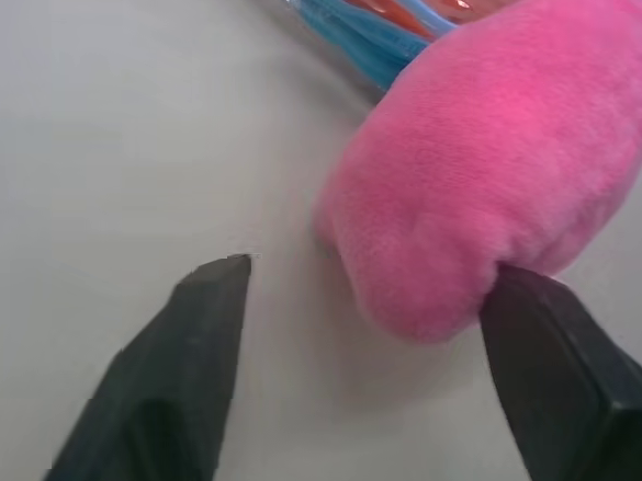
- Give me the range from the camera to pixel [633, 93]. Round it. Answer in a sentence.
- The camera is separated from pixel [633, 93] by 0.09 m.
- Tell me the distance from the viewpoint to pixel [200, 458]. Round it. Answer in a sentence.
- From the look of it, pixel [200, 458] is 0.07 m from the camera.
- Give me the direct distance from pixel [572, 294] to pixel [633, 93]. Round it. Answer in a sentence.
- As the crow flies, pixel [572, 294] to pixel [633, 93] is 0.05 m.
- Next, the distance between pixel [339, 195] and pixel [579, 304]. Round it. Answer in a sentence.
- A straight line from pixel [339, 195] to pixel [579, 304] would be 0.05 m long.
- Let me know the depth of pixel [339, 195]. Round it. Answer in a sentence.
- Measured from the camera, pixel [339, 195] is 0.10 m away.
- Pixel [519, 116] is how far from pixel [424, 239]? Round it. Tell me briefly.
- Straight-line distance, pixel [424, 239] to pixel [519, 116]: 0.03 m.
